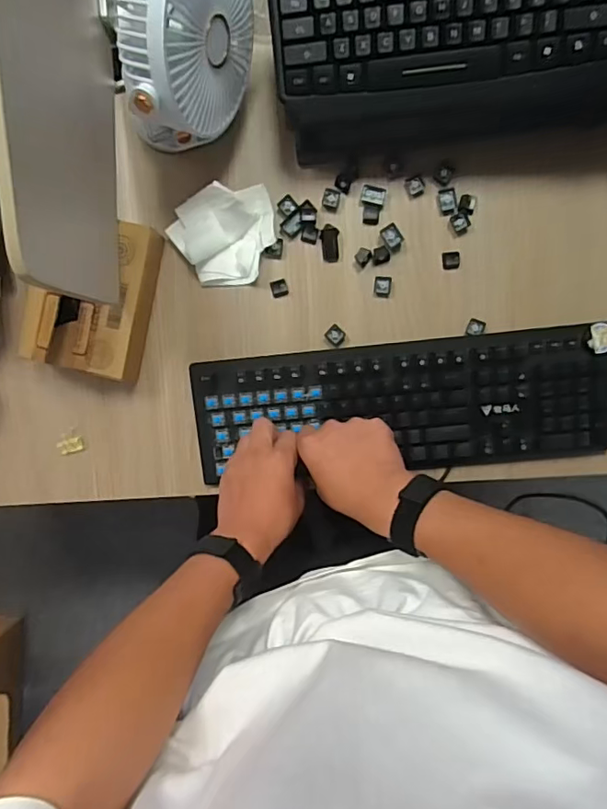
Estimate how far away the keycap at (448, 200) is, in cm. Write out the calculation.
Opposite edges: (446, 188), (446, 216)
Actual size ≈ 3.1 cm
Apparent size = 216 − 188 = 28 px
Focal length ≈ 530 px
Distance from the camera = focal length × actual size ÷ apparent size = 530 × 3.1 ÷ 28 = 58.7 cm
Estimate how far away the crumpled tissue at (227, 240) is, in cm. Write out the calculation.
Opposite edges: (164, 232), (275, 232)
Actual size ≈ 11.9 cm
Apparent size = 275 − 164 = 111 px
Distance from the camera = focal length × actual size ÷ apparent size = 530 × 11.9 ÷ 111 = 56.8 cm
